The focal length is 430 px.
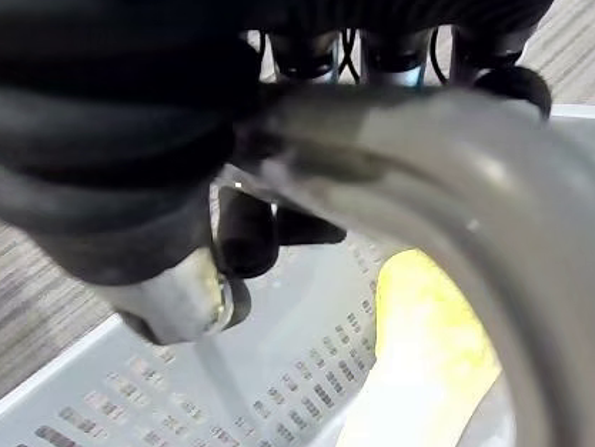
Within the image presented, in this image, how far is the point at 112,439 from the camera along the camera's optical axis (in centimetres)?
25.1

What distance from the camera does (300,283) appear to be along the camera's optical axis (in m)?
0.285

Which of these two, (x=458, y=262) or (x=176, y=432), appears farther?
(x=176, y=432)

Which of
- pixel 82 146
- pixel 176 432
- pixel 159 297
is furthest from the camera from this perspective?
pixel 176 432

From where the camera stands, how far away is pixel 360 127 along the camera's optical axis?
70 millimetres

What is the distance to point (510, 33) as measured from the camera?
0.086m

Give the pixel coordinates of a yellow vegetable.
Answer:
[425, 384]

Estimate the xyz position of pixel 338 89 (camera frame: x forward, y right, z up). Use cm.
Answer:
(7.7, 0.7, 2.4)

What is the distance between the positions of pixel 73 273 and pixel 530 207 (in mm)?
77

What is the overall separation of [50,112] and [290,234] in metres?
0.079

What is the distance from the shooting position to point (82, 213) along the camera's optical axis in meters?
0.066

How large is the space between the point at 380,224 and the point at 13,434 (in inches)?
9.57

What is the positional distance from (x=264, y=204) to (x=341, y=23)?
0.058 meters

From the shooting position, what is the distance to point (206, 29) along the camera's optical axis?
0.180 feet

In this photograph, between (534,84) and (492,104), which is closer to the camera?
(492,104)

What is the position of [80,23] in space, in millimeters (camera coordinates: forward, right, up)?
(48, -23, 22)

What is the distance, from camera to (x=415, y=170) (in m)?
0.065

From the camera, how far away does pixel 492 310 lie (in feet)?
0.206
